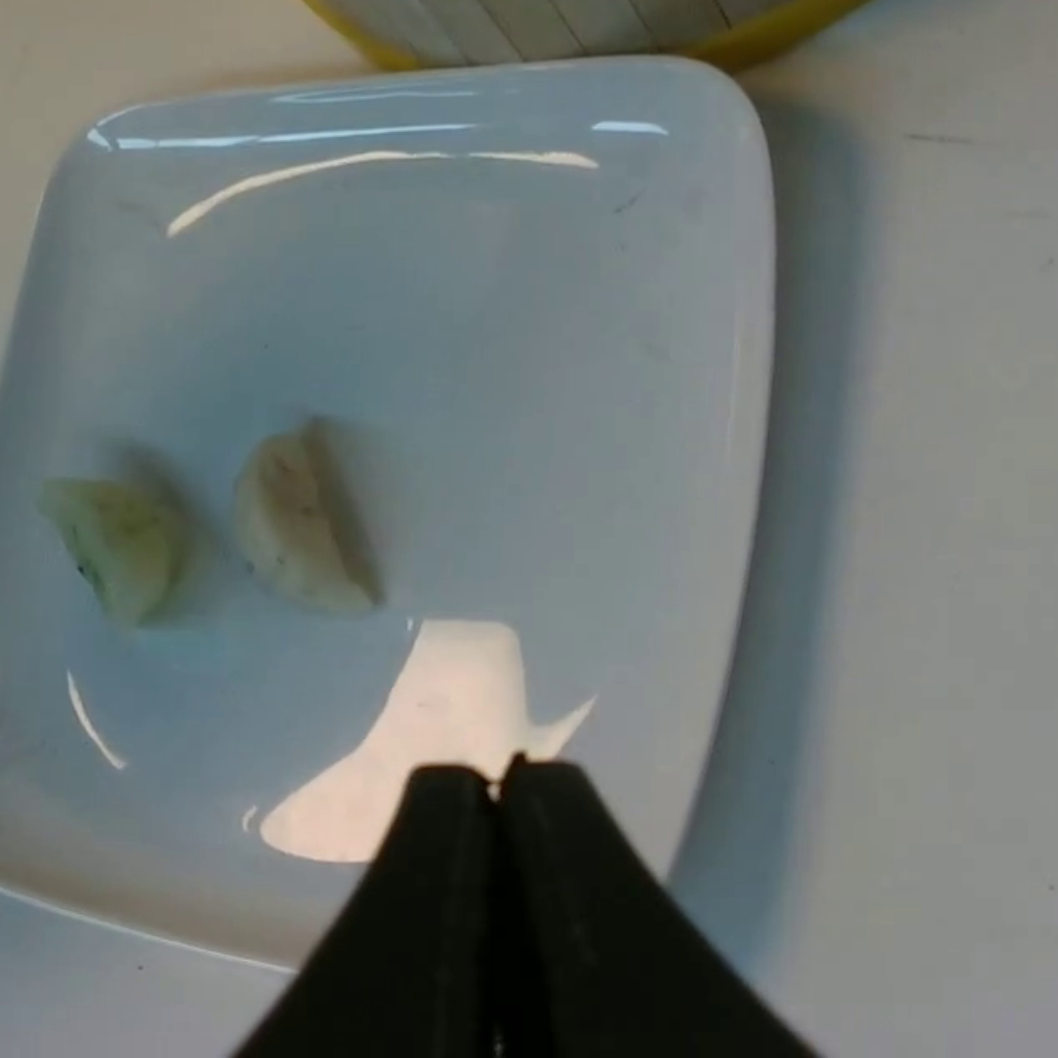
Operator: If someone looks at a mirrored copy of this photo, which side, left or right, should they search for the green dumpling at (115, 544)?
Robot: right
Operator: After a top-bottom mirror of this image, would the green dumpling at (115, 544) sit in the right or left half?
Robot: left
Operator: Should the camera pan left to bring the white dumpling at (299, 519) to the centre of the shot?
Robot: yes
